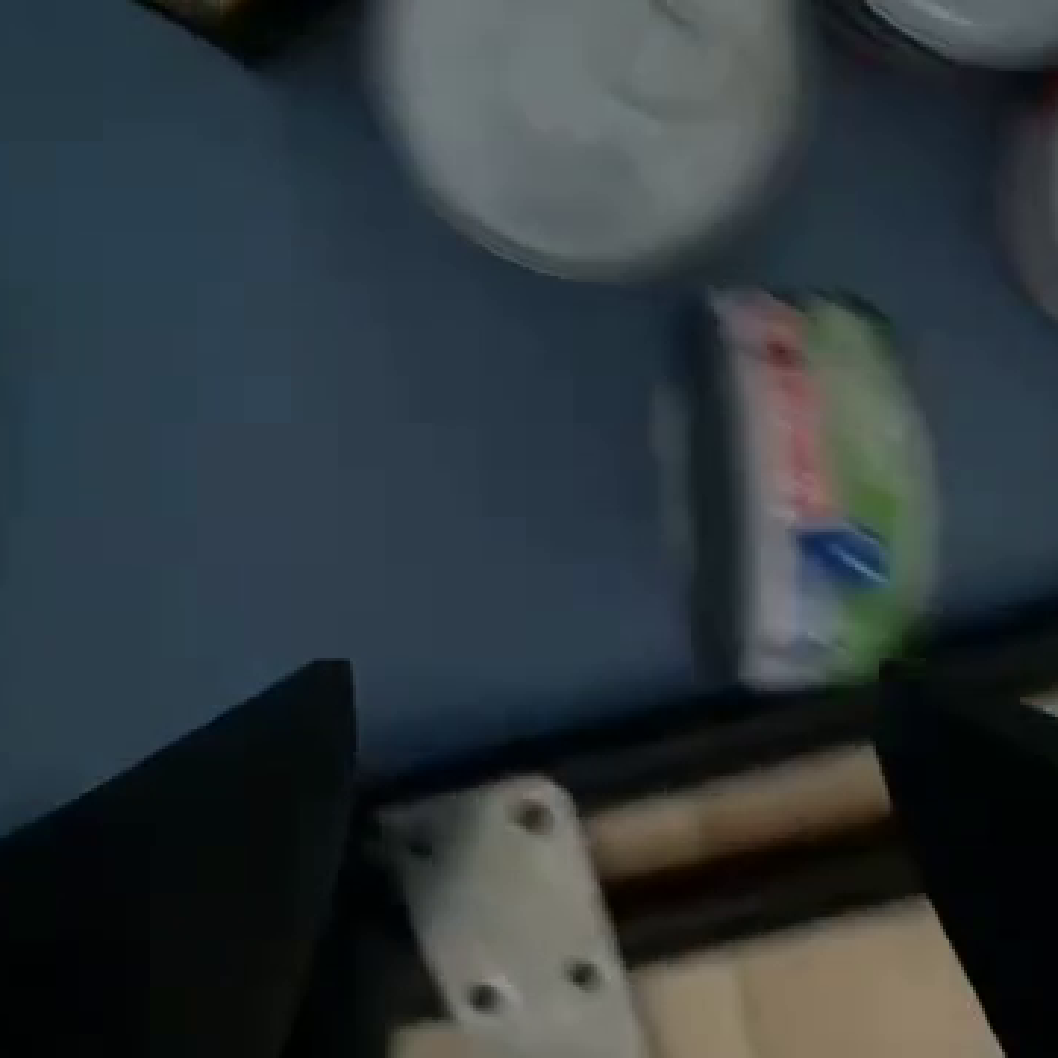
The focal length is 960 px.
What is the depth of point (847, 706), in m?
0.255
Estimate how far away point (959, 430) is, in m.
0.246
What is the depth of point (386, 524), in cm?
25.0
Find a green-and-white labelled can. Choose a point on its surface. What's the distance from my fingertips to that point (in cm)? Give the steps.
Where the fingertips would meet: pixel (626, 697), depth ≈ 10.9 cm
Green-and-white labelled can: pixel (812, 486), depth ≈ 17.2 cm
Forward = object depth - fingertip depth = 17.2 - 10.9 = 6.3 cm
Right of the fingertips ≈ 4.0 cm
Down from the fingertips ≈ -2.7 cm
Distance = √(forward² + right² + down²) = √(6.3² + 4.0² + (-2.7)²) = 7.9 cm
